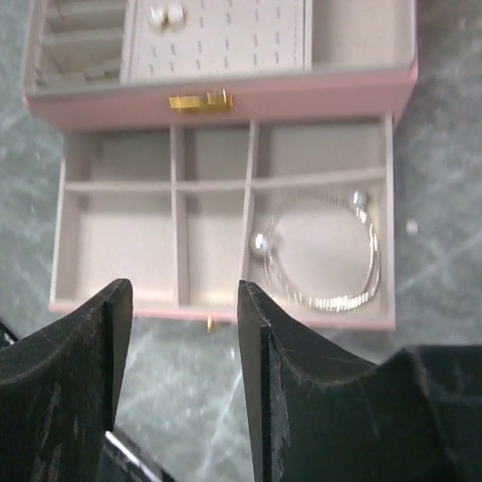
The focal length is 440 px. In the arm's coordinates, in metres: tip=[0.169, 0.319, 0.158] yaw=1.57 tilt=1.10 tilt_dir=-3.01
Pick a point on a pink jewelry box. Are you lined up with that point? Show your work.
Pink jewelry box: at (179, 176)
Where the gripper would land, going straight down: (249, 312)
Gap right in the image ≈ -0.043 m
Gap up in the image ≈ 0.090 m
Image right, in the arm's axes = (cos(yaw), sin(yaw)) = (cos(1.57), sin(1.57)) = (0.001, 1.000)
Image up, in the arm's axes = (-sin(yaw), cos(yaw)) = (-1.000, 0.001)
Move = gap right × image right + gap up × image up = -0.043 × (0.001, 1.000) + 0.090 × (-1.000, 0.001) = (-0.090, -0.043) m
Target = tip + move = (0.169, 0.319) + (-0.090, -0.043) = (0.079, 0.276) m
Distance to move = √((-0.090)² + (-0.043)²) = 0.100 m
Lined up (within 0.02 m)? 0.100 ≥ 0.02, so no
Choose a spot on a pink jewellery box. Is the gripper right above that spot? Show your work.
Pink jewellery box: at (306, 59)
Where the gripper would land, going straight down: (249, 312)
Gap right in the image ≈ 0.045 m
Gap up in the image ≈ 0.130 m
Image right, in the arm's axes = (cos(yaw), sin(yaw)) = (cos(1.57), sin(1.57)) = (0.001, 1.000)
Image up, in the arm's axes = (-sin(yaw), cos(yaw)) = (-1.000, 0.001)
Move = gap right × image right + gap up × image up = 0.045 × (0.001, 1.000) + 0.130 × (-1.000, 0.001) = (-0.130, 0.045) m
Target = tip + move = (0.169, 0.319) + (-0.130, 0.045) = (0.039, 0.364) m
Distance to move = √((-0.130)² + 0.045²) = 0.138 m
Lined up (within 0.02 m)? 0.138 ≥ 0.02, so no
